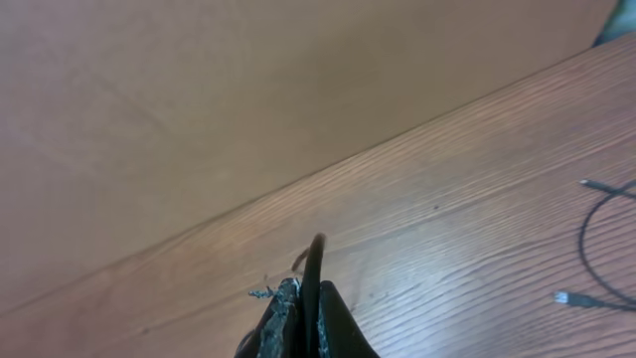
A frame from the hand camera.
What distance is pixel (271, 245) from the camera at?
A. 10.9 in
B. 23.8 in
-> B
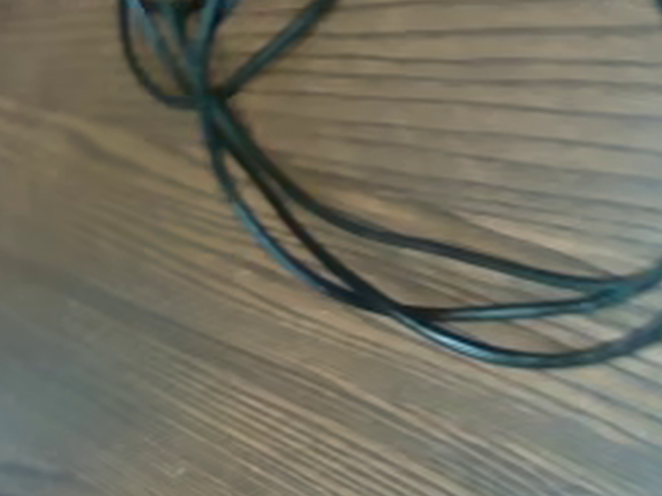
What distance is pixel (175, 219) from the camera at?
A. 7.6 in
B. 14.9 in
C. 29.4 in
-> B
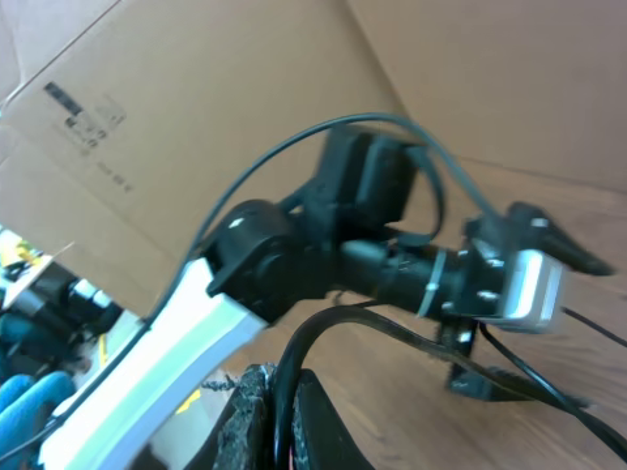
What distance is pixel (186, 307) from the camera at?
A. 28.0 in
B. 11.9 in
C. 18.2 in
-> B
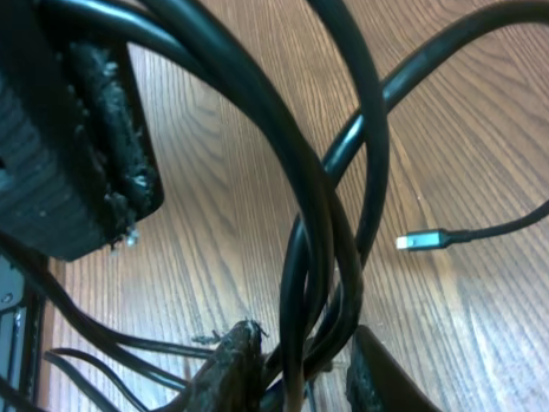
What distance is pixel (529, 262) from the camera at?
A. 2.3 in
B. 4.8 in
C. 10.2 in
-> C
